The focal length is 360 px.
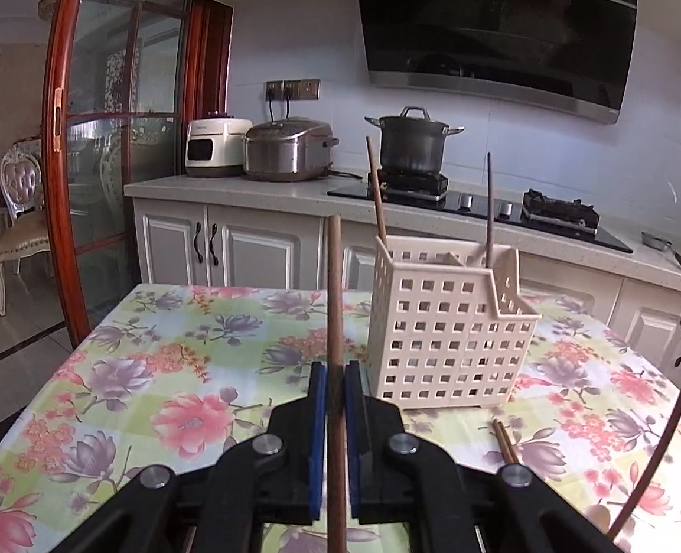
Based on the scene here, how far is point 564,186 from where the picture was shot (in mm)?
1120

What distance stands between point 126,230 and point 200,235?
1.867 feet

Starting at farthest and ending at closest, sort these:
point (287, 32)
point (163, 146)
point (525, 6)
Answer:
point (163, 146) > point (287, 32) > point (525, 6)

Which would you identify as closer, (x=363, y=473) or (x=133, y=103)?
(x=363, y=473)

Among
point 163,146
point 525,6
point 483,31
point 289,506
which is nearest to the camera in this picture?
point 289,506

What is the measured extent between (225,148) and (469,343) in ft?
3.82

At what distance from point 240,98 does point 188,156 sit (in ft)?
1.55

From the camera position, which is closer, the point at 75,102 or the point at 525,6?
the point at 525,6

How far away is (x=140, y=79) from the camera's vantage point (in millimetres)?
1192

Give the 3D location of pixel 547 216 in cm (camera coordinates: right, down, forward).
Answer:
(56.6, -16.6, 87.6)

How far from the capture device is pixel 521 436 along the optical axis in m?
0.29

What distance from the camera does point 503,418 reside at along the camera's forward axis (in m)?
0.32

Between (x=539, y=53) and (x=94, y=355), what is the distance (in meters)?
1.32

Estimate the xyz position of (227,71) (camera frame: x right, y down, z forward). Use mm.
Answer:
(-529, -970, 1465)

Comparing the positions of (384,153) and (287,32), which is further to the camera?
(287,32)

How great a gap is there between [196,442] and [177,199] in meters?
0.95

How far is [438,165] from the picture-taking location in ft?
3.29

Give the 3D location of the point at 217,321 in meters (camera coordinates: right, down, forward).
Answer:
(-0.164, 0.060, 0.465)

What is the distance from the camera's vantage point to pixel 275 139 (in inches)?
42.68

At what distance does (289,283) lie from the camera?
3.263 feet

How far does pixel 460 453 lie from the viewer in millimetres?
275

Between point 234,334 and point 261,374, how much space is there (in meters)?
0.09

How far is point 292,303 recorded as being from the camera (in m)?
0.53
